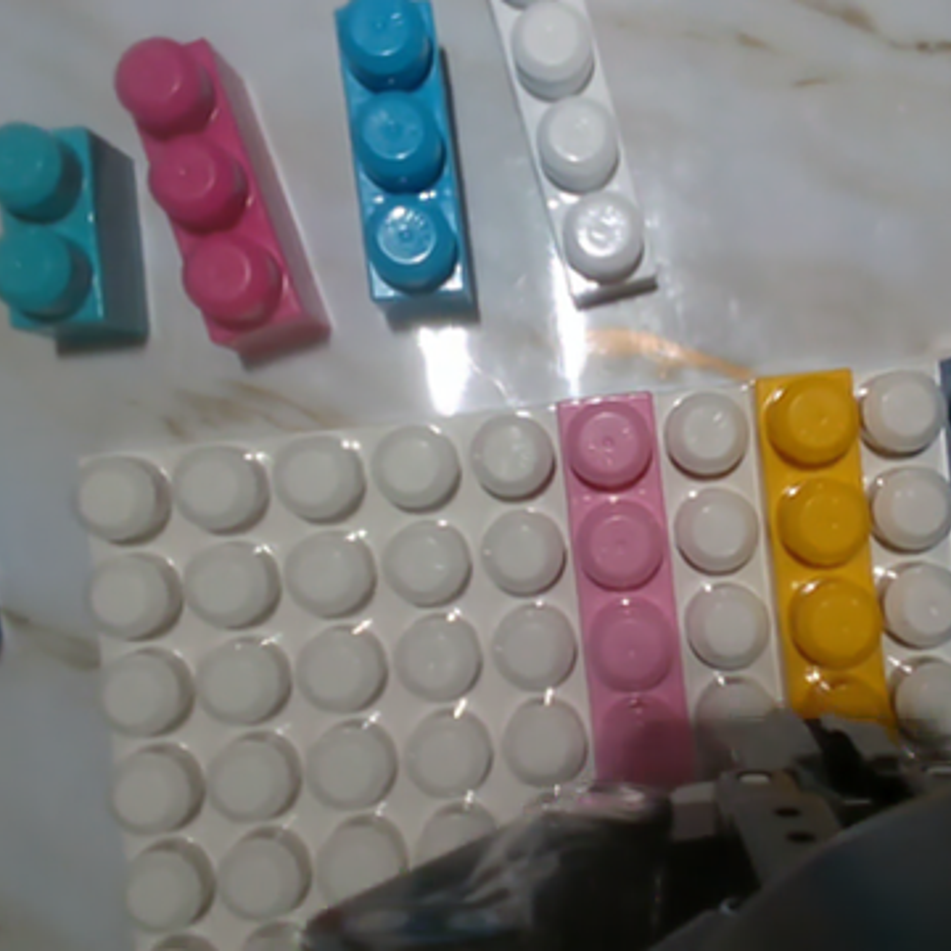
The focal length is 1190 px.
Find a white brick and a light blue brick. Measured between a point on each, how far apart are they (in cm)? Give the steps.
White brick: at (574, 133), depth ≈ 38.6 cm
Light blue brick: at (397, 146), depth ≈ 36.6 cm
Offset across the image ≈ 5.5 cm
Depth offset = 38.6 − 36.6 = 2.0 cm
Distance = √(offset across the image² + depth offset²) = √(5.5² + 2.0²) = 5.9 cm
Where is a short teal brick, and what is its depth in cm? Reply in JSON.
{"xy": [51, 225], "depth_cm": 38.4}
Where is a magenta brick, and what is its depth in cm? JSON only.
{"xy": [212, 183], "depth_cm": 36.6}
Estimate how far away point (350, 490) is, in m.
0.386
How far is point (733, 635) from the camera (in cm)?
39.1
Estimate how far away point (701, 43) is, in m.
0.424
